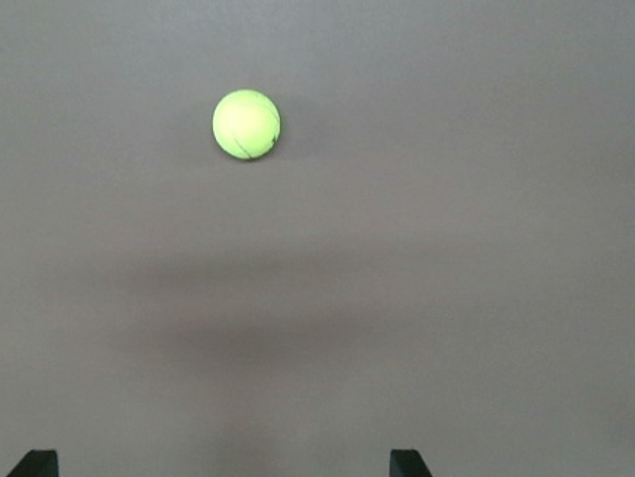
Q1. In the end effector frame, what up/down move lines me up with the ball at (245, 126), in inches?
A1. 5.6 inches up relative to the gripper axis.

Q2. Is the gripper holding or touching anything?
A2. No, the gripper's fingers are apart with nothing between them.

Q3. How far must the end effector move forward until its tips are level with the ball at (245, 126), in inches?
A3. About 15.0 inches along the axis.

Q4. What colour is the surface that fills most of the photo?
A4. The surface is a plain grey.

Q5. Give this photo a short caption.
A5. Lone tennis ball on a plain surface

